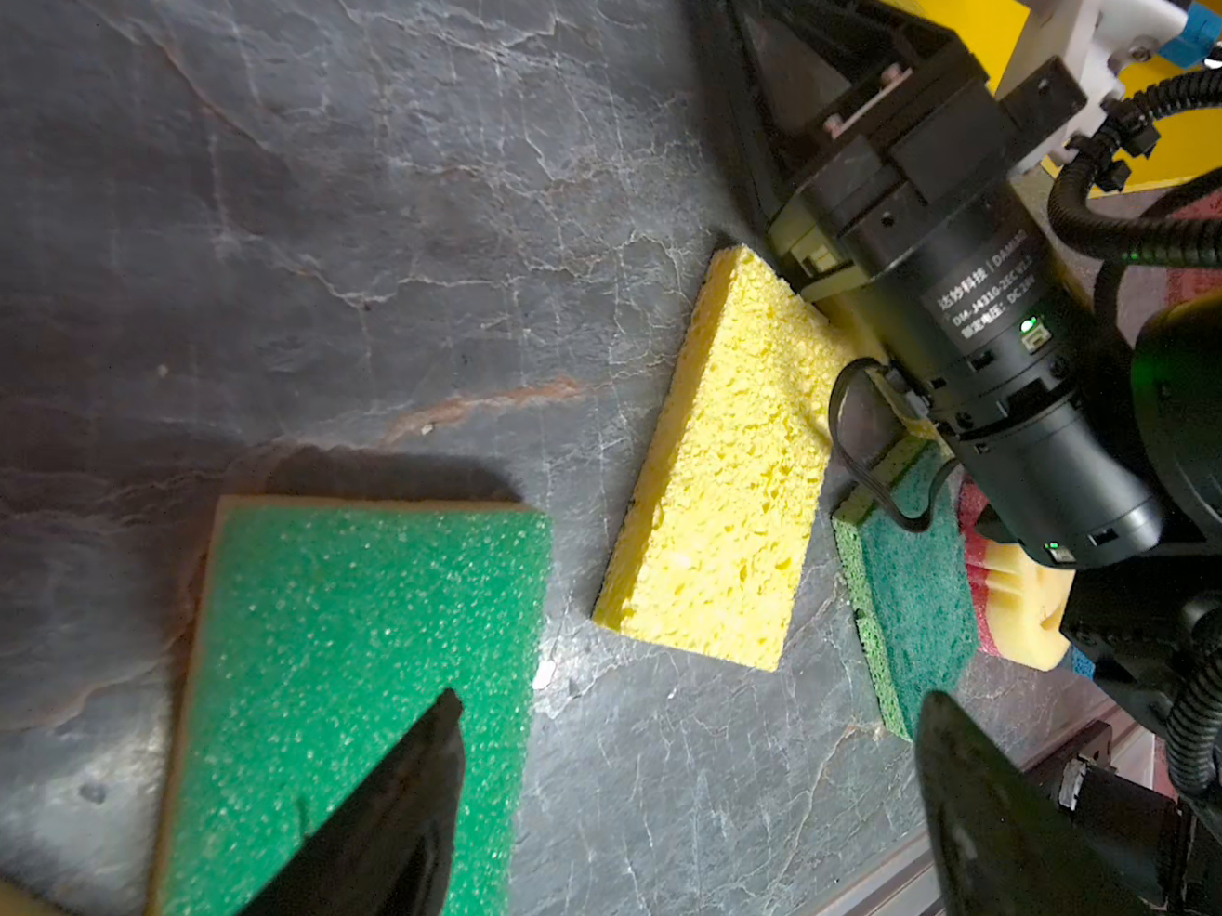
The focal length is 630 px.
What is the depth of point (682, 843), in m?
0.21
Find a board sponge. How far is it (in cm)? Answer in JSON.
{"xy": [712, 545], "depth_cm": 20.0}
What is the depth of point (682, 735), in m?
0.21
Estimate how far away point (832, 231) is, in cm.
15.0
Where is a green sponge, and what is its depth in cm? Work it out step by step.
Position in the image: (365, 607)
Edges: (185, 702), (526, 743)
Size in pixels = sqrt((526 - 185)**2 + (743 - 702)**2) = 343 px
True size ~ 6.9 cm
Distance from the camera = focal length * true size / size in pixels = 630 * 6.9 / 343 = 12.7 cm
